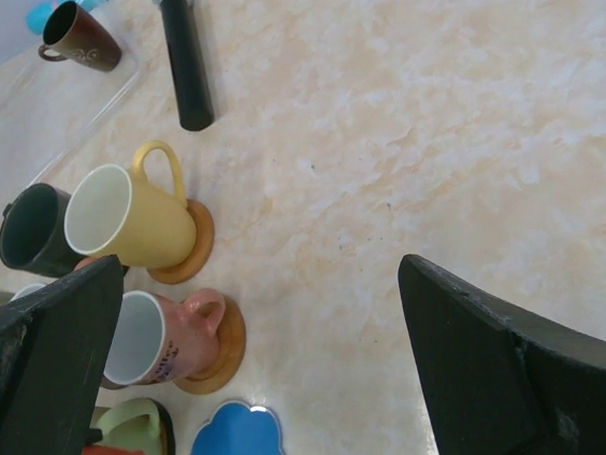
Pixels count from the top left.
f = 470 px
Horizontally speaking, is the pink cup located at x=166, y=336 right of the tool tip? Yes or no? No.
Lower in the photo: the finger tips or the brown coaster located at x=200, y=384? The brown coaster located at x=200, y=384.
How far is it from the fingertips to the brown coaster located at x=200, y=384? 29.7 centimeters.
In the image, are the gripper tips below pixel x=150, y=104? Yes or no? Yes.
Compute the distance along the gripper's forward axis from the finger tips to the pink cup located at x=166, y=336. 6.1 centimeters.
